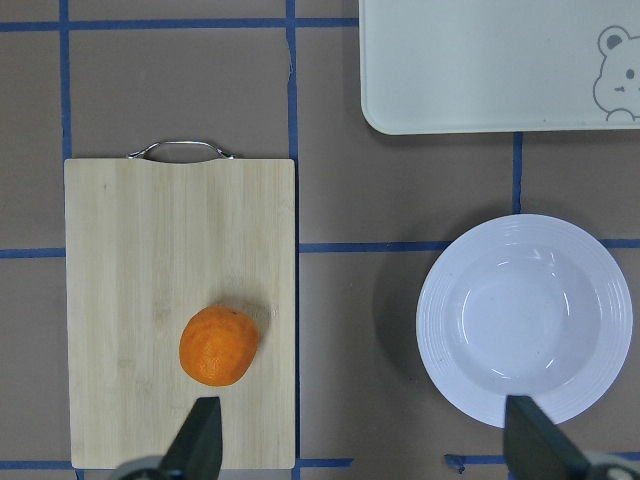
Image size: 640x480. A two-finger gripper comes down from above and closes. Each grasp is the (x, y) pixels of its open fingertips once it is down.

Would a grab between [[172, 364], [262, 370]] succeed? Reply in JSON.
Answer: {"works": true}

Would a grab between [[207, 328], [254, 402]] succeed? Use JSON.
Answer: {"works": false, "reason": "finger_hits_object"}

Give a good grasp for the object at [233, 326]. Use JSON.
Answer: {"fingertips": [[183, 316], [256, 370]]}

